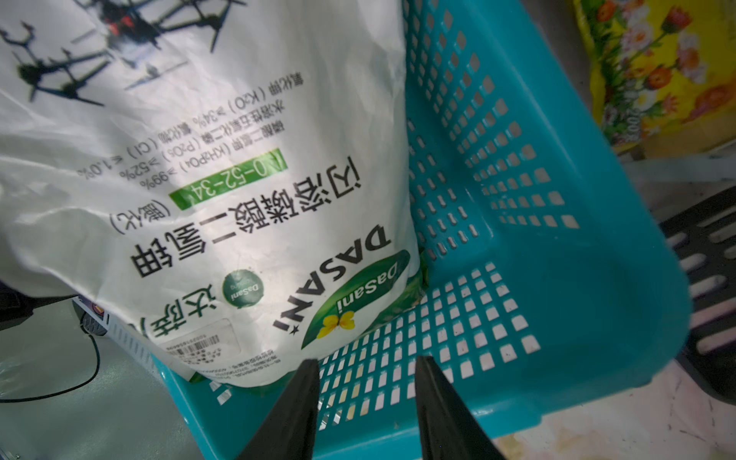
To line up with the teal basket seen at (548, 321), the gripper must shift right.
The distance from the fingertips to the yellow bag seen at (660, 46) is 179 millimeters.
Counting only the direction the gripper points, the teal basket is ahead of the jaw tips by 25 millimeters.
